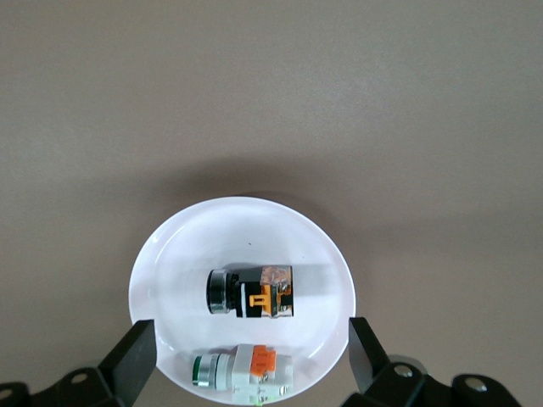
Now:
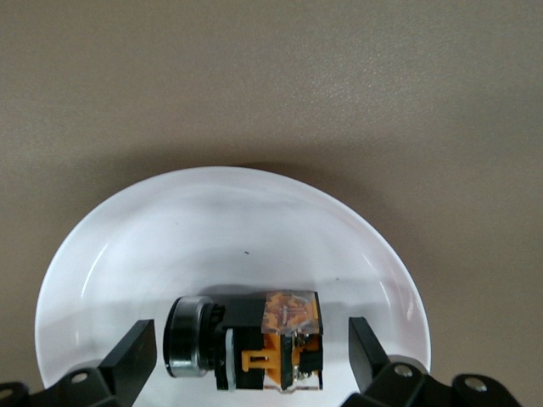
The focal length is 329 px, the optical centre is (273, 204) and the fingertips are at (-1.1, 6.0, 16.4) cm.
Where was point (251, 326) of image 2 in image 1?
[254, 281]
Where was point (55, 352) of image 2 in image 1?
[138, 301]
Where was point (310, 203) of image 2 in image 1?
[286, 215]
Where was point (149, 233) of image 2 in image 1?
[192, 234]
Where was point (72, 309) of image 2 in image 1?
[147, 277]
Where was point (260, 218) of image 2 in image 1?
[257, 224]
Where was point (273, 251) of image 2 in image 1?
[265, 242]
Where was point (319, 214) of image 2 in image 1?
[292, 221]
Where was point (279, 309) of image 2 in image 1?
[269, 274]
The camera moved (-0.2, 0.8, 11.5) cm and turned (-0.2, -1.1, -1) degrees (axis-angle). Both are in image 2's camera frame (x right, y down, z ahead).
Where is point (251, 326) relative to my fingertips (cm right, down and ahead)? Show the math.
Match in image 1: (254, 281)
Lens distortion: small
With the camera's turn undone = (254, 281) rotated by (0.2, 1.1, 1) degrees = (259, 279)
Disparity in y = 279 - 326 = -47 px
Pixels from centre = 279 - 204 = 75 px
Depth = (focal length * move down - pixels from centre * move ahead) / disparity = (329 * 0.8 - 75 * 11.5) / (-47) = (263.2 - 862.5) / (-47) = -599.3 / (-47) = 12.8 cm
Right of the camera = (x - centre x) * depth / focal length = (251 - 273) * 12.8 / 329 = -0.9 cm
Down from the camera = (y - centre y) * depth / focal length = (326 - 204) * 12.8 / 329 = 4.7 cm
Offset = (right, down, depth) - fingertips = (-0.9, 4.7, 12.8) - (-1.1, 6.0, 16.4) = (0.2, -1.3, -3.6) cm
Would the fingertips close on that exact spot? maybe
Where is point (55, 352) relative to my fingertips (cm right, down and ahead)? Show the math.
Match in image 1: (138, 301)
Lens distortion: small
With the camera's turn undone = (138, 301) rotated by (0.2, 1.1, 1) degrees = (144, 297)
Disparity in x = 144 - 55 = 89 px
Pixels from centre = 144 - 273 = -129 px
Depth = (focal length * move right - pixels from centre * move ahead) / disparity = (329 * (-0.2) - (-129) * 11.5) / 89 = (-65.8 - (-1483.5)) / 89 = 1417.7 / 89 = 15.9 cm
Right of the camera: about -10.7 cm
Down from the camera: about 7.2 cm
Offset = (right, down, depth) - fingertips = (-10.7, 7.2, 15.9) - (-1.1, 6.0, 16.4) = (-9.6, 1.2, -0.5) cm
Would the fingertips close on that exact spot? no
